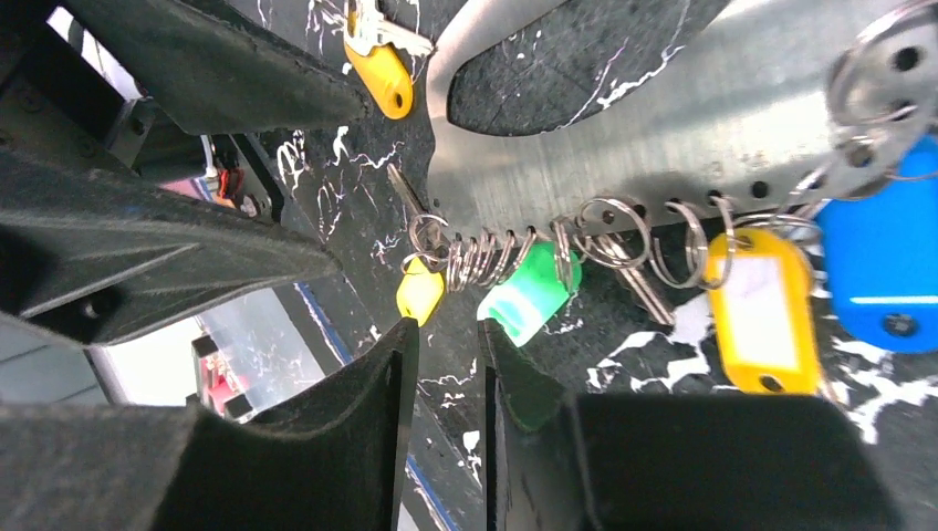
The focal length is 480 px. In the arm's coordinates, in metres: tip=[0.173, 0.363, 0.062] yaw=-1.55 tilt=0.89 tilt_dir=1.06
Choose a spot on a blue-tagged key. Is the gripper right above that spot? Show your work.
Blue-tagged key: at (881, 229)
Where the gripper would land: (502, 297)
Error right in the picture ≈ 0.088 m
Error up in the picture ≈ 0.047 m
Picture right, in the arm's axes = (cos(yaw), sin(yaw)) = (cos(-1.55), sin(-1.55)) = (0.021, -1.000)
Picture up, in the arm's axes = (-sin(yaw), cos(yaw)) = (1.000, 0.021)
Move = error right · picture right + error up · picture up = 0.088 · (0.021, -1.000) + 0.047 · (1.000, 0.021) = (0.049, -0.087) m
Target = tip + move = (0.173, 0.363) + (0.049, -0.087) = (0.222, 0.276) m
Length of the move = √(0.049² + (-0.087)²) = 0.100 m
Lined up (within 0.02 m)? 0.100 ≥ 0.02, so no
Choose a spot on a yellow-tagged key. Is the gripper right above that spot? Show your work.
Yellow-tagged key: at (760, 304)
Where the gripper would land: (502, 297)
Error right in the picture ≈ 0.071 m
Error up in the picture ≈ 0.022 m
Picture right, in the arm's axes = (cos(yaw), sin(yaw)) = (cos(-1.55), sin(-1.55)) = (0.021, -1.000)
Picture up, in the arm's axes = (-sin(yaw), cos(yaw)) = (1.000, 0.021)
Move = error right · picture right + error up · picture up = 0.071 · (0.021, -1.000) + 0.022 · (1.000, 0.021) = (0.023, -0.071) m
Target = tip + move = (0.173, 0.363) + (0.023, -0.071) = (0.196, 0.292) m
Length of the move = √(0.023² + (-0.071)²) = 0.075 m
Lined up (within 0.02 m)? 0.075 ≥ 0.02, so no
